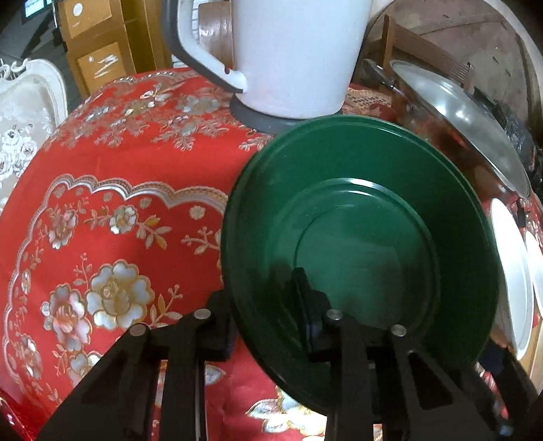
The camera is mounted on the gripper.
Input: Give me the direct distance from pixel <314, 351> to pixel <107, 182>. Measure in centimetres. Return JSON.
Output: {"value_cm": 22}
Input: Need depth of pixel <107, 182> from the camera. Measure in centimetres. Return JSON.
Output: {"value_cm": 16}
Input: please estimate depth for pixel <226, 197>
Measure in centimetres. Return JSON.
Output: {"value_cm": 16}
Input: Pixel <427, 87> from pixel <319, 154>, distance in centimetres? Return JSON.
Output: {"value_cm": 25}
